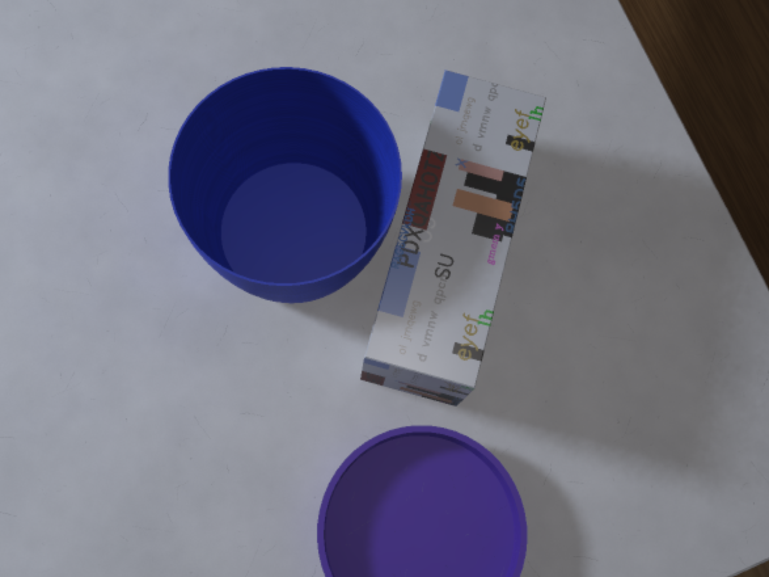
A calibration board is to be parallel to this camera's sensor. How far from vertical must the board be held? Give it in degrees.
76°.

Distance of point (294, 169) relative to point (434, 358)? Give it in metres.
0.20 m.

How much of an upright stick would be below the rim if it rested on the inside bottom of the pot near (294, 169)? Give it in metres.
0.11 m.

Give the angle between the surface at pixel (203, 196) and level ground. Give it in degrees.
80°.

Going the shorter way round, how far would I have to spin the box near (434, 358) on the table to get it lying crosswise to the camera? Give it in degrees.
75°.

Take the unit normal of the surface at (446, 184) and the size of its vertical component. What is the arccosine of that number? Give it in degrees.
0°.

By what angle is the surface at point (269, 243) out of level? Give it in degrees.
0°.

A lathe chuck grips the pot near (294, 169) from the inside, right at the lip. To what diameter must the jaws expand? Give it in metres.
0.14 m.

